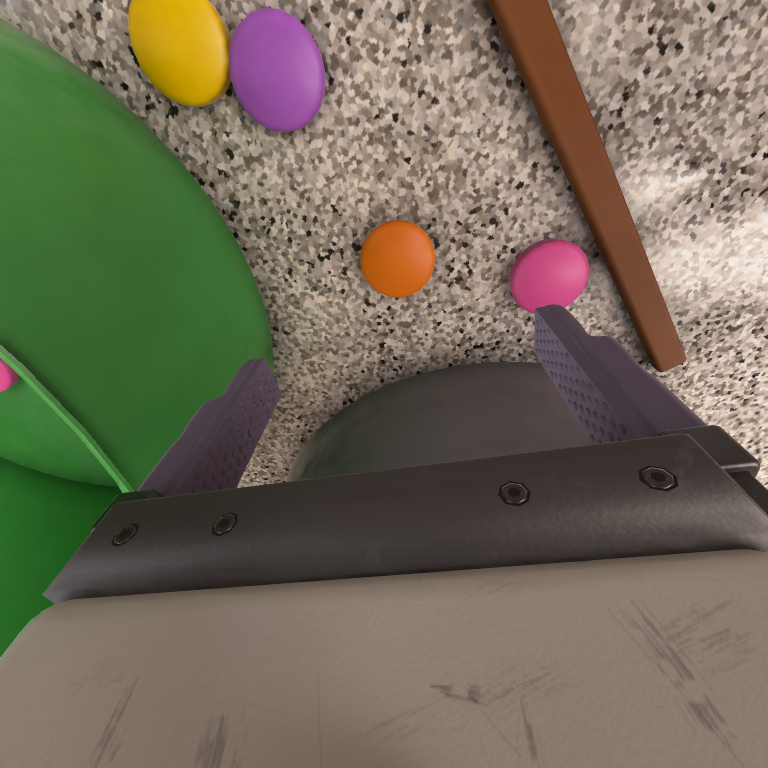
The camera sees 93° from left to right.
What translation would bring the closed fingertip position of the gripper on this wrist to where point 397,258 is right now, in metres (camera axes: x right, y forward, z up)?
(0.006, 0.157, 0.095)

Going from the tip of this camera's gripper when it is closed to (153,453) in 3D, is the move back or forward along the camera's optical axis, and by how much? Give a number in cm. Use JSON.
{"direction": "forward", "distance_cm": 4.2}

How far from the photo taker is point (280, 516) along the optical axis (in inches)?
2.52

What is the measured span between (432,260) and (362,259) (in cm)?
6.0

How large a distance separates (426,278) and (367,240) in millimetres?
60

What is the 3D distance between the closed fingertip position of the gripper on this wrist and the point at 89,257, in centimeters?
16.2

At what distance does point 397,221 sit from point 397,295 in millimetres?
62

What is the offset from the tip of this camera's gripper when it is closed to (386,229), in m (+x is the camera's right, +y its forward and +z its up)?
(-0.003, 0.145, 0.114)

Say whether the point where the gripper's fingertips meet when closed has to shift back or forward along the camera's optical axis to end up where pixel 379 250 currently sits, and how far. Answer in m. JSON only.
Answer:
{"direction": "forward", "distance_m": 0.154}

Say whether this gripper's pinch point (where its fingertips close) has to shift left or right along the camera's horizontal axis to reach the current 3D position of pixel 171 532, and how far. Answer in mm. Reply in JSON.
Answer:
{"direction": "left", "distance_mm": 44}

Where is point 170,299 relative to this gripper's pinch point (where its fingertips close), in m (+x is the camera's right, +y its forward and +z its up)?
(-0.137, 0.072, 0.040)

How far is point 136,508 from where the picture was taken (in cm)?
7.4

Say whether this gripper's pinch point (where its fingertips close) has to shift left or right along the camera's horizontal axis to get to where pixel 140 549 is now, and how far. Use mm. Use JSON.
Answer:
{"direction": "left", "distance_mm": 49}

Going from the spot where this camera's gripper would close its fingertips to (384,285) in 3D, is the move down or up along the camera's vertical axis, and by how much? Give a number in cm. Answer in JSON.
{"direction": "up", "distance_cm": 7.5}

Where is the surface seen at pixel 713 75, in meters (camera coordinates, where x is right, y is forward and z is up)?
(0.225, 0.247, 0.210)

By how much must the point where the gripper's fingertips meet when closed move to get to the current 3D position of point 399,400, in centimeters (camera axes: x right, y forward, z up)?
(1.0, 20.6, -2.9)

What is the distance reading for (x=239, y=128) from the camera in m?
0.277

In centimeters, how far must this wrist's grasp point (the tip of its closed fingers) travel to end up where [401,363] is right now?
23.3

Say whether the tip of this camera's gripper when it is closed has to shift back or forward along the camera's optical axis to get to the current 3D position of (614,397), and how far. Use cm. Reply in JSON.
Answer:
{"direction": "back", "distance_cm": 6.3}

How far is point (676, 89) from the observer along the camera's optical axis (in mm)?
252
